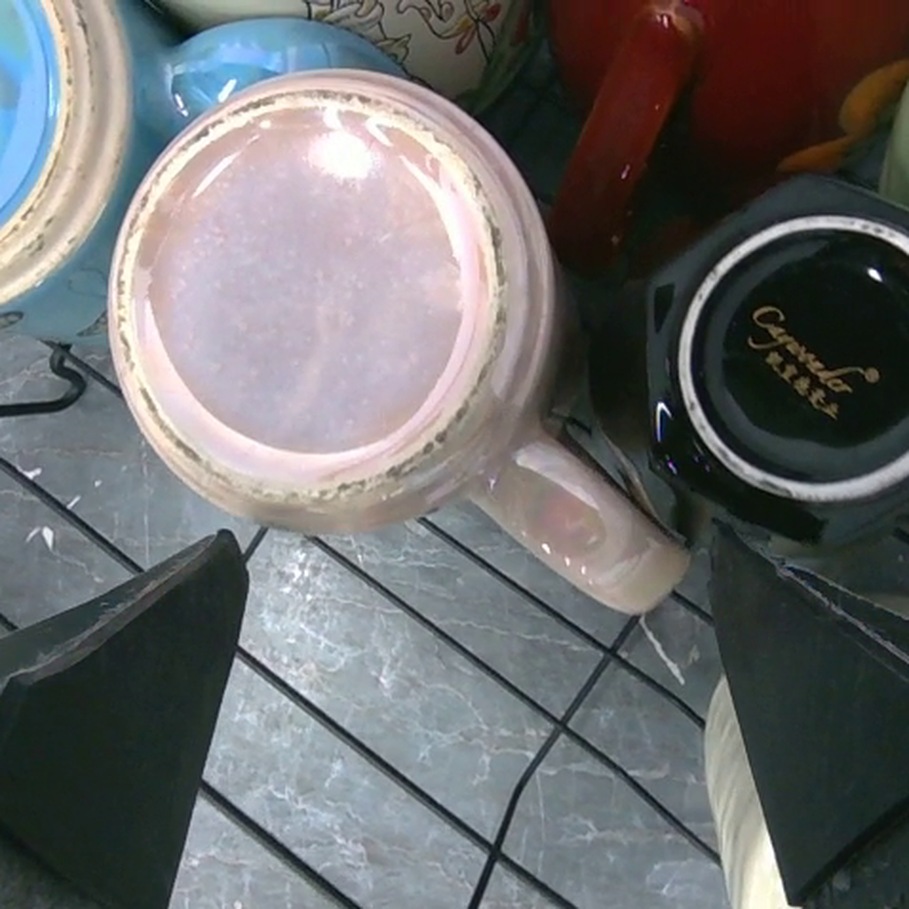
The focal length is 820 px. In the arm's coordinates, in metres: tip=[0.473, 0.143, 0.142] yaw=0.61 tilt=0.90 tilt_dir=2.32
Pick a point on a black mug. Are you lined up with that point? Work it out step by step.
Black mug: at (792, 360)
Where the gripper would land if lowered vertically: (544, 509)
Error right in the picture ≈ 0.054 m
Error up in the picture ≈ 0.034 m
Picture right, in the arm's axes = (cos(yaw), sin(yaw)) = (cos(0.61), sin(0.61)) = (0.820, 0.573)
Picture up, in the arm's axes = (-sin(yaw), cos(yaw)) = (-0.573, 0.820)
Move = error right × picture right + error up × picture up = 0.054 × (0.820, 0.573) + 0.034 × (-0.573, 0.820) = (0.025, 0.059) m
Goal = tip + move = (0.473, 0.143) + (0.025, 0.059) = (0.498, 0.202) m
Distance to move = √(0.025² + 0.059²) = 0.064 m
Lined up (within 0.02 m)? 0.064 ≥ 0.02, so no
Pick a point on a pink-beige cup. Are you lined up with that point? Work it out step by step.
Pink-beige cup: at (343, 309)
Where the gripper would land if lowered vertically: (544, 509)
Error right in the picture ≈ -0.021 m
Error up in the picture ≈ 0.043 m
Picture right, in the arm's axes = (cos(yaw), sin(yaw)) = (cos(0.61), sin(0.61)) = (0.820, 0.573)
Picture up, in the arm's axes = (-sin(yaw), cos(yaw)) = (-0.573, 0.820)
Move = error right × picture right + error up × picture up = -0.021 × (0.820, 0.573) + 0.043 × (-0.573, 0.820) = (-0.042, 0.023) m
Goal = tip + move = (0.473, 0.143) + (-0.042, 0.023) = (0.431, 0.166) m
Distance to move = √((-0.042)² + 0.023²) = 0.048 m
Lined up (within 0.02 m)? 0.048 ≥ 0.02, so no
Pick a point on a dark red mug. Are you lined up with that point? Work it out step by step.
Dark red mug: at (774, 75)
Where the gripper would land if lowered vertically: (544, 509)
Error right in the picture ≈ 0.059 m
Error up in the picture ≈ 0.102 m
Picture right, in the arm's axes = (cos(yaw), sin(yaw)) = (cos(0.61), sin(0.61)) = (0.820, 0.573)
Picture up, in the arm's axes = (-sin(yaw), cos(yaw)) = (-0.573, 0.820)
Move = error right × picture right + error up × picture up = 0.059 × (0.820, 0.573) + 0.102 × (-0.573, 0.820) = (-0.010, 0.117) m
Goal = tip + move = (0.473, 0.143) + (-0.010, 0.117) = (0.463, 0.260) m
Distance to move = √((-0.010)² + 0.117²) = 0.117 m
Lined up (within 0.02 m)? 0.117 ≥ 0.02, so no
